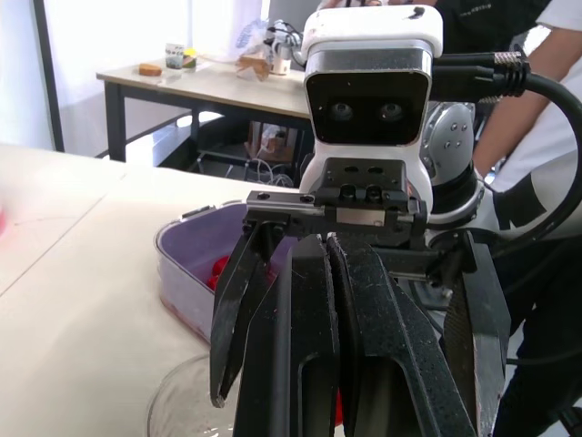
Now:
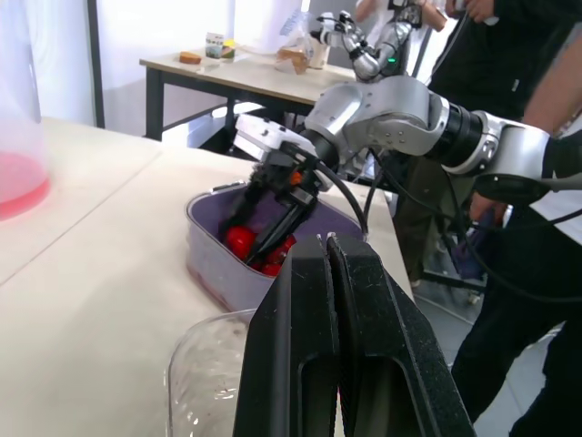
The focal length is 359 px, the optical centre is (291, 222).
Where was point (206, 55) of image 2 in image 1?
[167, 66]
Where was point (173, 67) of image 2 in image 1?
[132, 81]
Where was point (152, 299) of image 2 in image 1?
[125, 337]
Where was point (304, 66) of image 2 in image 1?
[266, 72]
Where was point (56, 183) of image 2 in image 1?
[12, 216]
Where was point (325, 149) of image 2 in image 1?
moved
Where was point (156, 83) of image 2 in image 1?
[116, 97]
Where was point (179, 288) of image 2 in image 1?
[154, 322]
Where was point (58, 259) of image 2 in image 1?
[19, 303]
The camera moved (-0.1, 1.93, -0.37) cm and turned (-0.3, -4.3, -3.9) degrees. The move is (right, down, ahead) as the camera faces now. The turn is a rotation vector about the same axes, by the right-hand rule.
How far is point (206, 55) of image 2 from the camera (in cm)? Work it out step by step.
Same point in image 1: (167, 66)
Lens distortion: small
Corrected for the turn = (167, 66) rotated by (0.3, 4.3, 3.9) degrees = (207, 60)
Disparity in y = 60 - 55 = 5 px, too small to triangulate
Estimated depth ≈ 133.0 cm
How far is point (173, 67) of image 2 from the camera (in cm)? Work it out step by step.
Same point in image 1: (132, 81)
Lens distortion: small
Corrected for the turn = (132, 81) rotated by (0.3, 4.3, 3.9) degrees = (173, 74)
Disparity in y = 74 - 67 = 7 px, too small to triangulate
Estimated depth ≈ 108.5 cm
